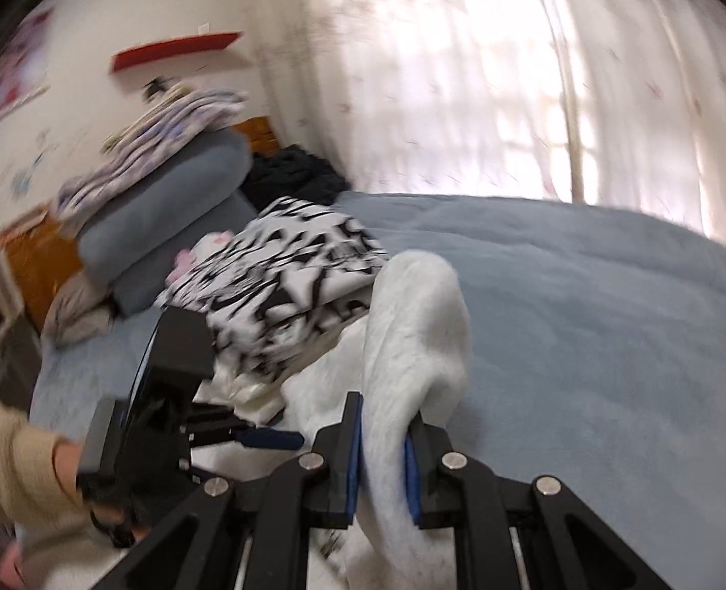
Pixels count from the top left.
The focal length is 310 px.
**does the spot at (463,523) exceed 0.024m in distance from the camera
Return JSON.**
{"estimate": true}

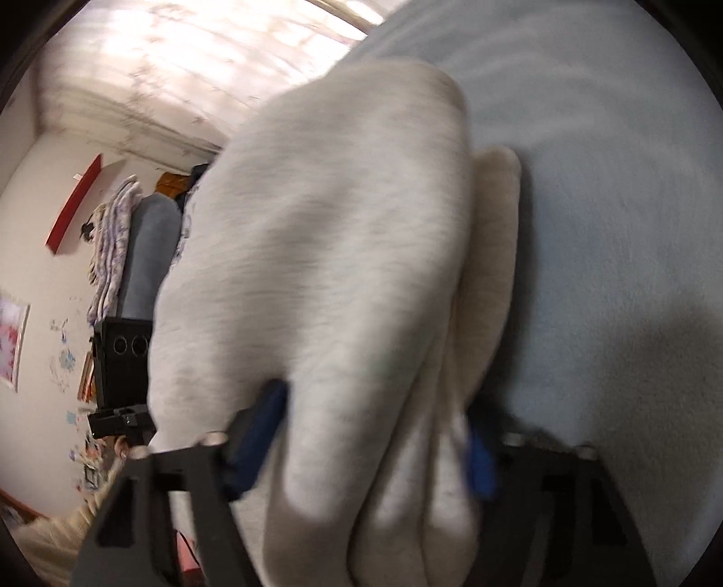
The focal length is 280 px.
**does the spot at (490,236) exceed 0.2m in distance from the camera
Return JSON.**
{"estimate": false}

